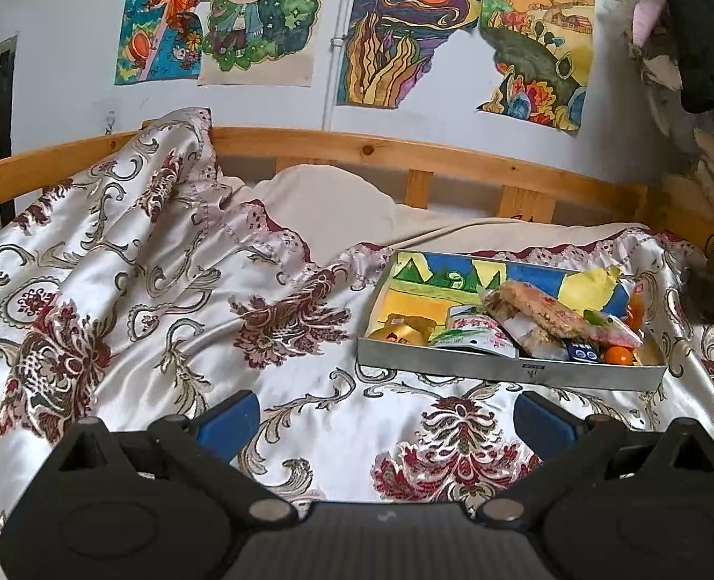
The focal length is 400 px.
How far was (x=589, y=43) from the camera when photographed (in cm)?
63.5

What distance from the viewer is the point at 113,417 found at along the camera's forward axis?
0.26 metres

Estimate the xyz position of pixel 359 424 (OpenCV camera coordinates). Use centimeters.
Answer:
(0.1, 11.1, 31.9)

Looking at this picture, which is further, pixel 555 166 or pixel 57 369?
pixel 555 166

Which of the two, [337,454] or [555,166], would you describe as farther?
[555,166]

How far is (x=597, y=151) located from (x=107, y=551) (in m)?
0.96

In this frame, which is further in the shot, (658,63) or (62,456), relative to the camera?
(658,63)

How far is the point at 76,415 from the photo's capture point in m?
0.24

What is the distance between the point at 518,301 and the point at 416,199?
40.1 cm

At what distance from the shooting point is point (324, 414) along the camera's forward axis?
12.88 inches

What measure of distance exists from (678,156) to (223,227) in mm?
878

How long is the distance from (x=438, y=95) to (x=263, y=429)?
2.306 ft

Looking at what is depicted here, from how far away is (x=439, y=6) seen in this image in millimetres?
650

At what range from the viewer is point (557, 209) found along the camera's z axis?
2.428 feet

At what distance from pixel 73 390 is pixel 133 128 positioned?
0.77 metres

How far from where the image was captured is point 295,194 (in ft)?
2.18

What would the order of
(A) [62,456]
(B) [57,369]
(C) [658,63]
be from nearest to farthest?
(A) [62,456], (B) [57,369], (C) [658,63]

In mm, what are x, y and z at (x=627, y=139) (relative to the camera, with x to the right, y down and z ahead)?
(608, -351, 707)

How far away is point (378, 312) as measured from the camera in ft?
1.64

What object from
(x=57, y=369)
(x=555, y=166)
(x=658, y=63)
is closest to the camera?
(x=57, y=369)

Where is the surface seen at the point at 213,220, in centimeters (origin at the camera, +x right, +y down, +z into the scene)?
(-21.5, -10.4, 56.4)

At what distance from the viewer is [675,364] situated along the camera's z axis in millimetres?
378

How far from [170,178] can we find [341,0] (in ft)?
1.71
